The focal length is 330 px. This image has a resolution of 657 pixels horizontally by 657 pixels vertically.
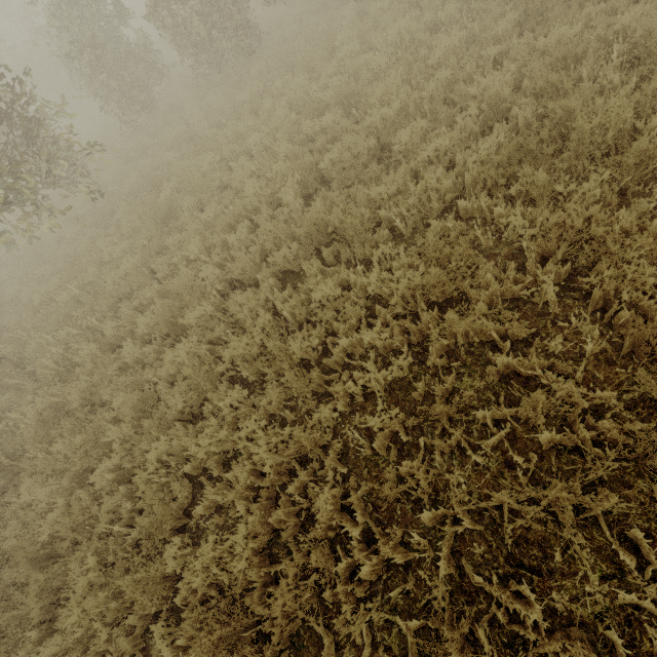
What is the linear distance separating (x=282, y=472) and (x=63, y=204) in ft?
50.9

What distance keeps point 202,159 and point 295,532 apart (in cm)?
917

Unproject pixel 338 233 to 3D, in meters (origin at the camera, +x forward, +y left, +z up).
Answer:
(5.51, -0.16, 1.59)

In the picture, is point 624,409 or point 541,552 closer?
point 541,552

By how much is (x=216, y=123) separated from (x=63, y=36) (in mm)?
5980

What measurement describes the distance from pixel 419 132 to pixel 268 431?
16.9ft

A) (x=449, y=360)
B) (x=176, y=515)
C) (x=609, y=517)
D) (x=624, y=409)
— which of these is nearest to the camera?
(x=609, y=517)

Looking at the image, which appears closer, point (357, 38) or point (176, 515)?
point (176, 515)

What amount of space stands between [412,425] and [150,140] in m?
13.8

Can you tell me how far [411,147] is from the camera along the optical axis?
5.40 m

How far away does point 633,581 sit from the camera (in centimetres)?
247

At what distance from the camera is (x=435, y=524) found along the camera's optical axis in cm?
321

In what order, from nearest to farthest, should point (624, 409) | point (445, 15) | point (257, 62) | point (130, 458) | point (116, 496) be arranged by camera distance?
point (624, 409), point (116, 496), point (130, 458), point (445, 15), point (257, 62)

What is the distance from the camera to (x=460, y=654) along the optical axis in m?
2.54

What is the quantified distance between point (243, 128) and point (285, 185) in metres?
3.66

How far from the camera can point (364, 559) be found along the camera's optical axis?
119 inches

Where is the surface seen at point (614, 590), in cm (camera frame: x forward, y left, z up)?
(252, -220, -201)

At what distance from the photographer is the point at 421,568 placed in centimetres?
311

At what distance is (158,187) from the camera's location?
392 inches

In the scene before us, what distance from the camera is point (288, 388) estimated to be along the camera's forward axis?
4.74 m

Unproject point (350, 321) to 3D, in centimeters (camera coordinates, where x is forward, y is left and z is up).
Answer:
(449, -30, 9)

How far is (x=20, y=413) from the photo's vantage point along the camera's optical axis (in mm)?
6332

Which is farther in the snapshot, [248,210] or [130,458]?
[248,210]
